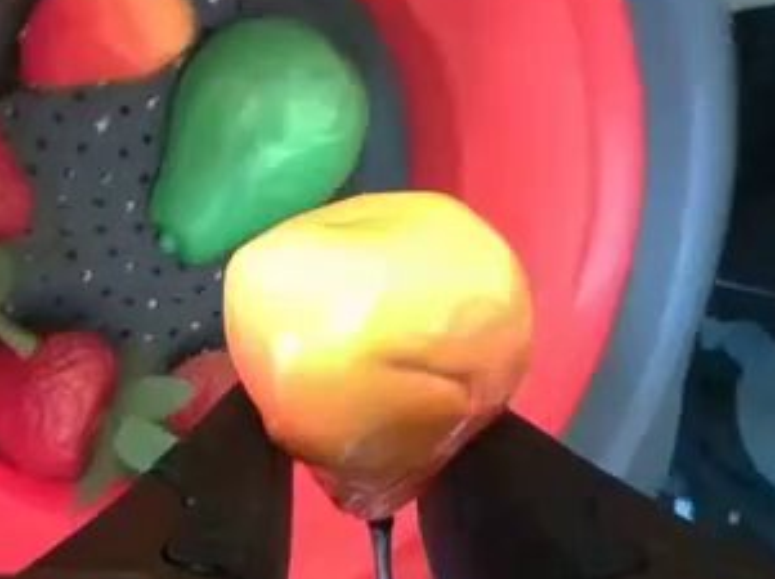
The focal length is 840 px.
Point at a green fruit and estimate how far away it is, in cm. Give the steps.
Position in the image: (271, 114)
Endpoints: (170, 126), (354, 166)
Apparent size = √((354 − 170)² + (166 − 126)²) = 188 px
Physical size ≈ 4.5 cm
Depth = focal length × physical size / apparent size = 840 × 4.5 / 188 = 20.1 cm
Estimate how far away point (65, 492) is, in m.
0.185
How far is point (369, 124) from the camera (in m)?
0.216
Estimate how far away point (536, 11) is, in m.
0.178
